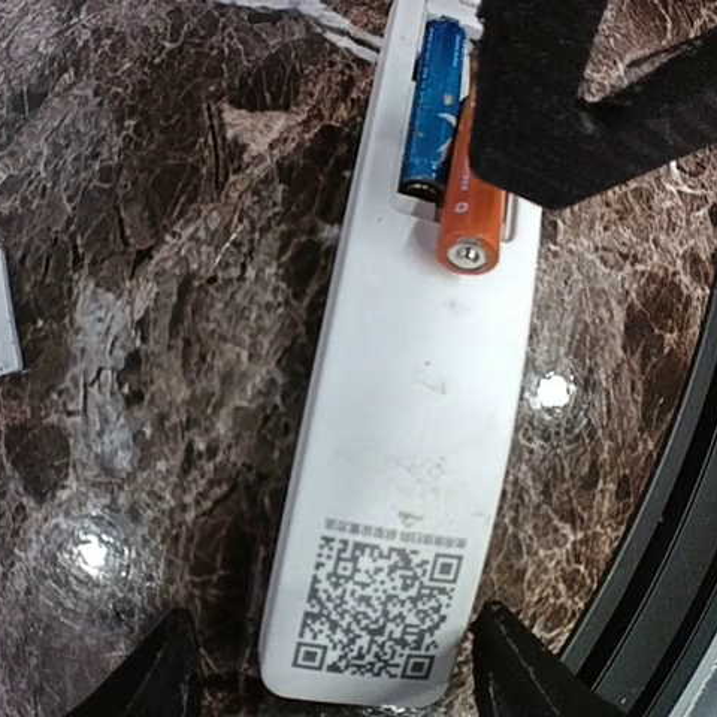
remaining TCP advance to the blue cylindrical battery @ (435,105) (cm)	3.7
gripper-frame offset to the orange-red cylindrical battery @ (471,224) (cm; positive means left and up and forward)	(-1.9, +7.6, +1.4)
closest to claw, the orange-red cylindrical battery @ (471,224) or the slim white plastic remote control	slim white plastic remote control
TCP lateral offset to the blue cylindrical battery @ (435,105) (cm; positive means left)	-1.8
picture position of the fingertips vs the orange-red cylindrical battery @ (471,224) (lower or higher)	lower
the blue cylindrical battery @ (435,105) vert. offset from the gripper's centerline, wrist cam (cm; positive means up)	+9.6
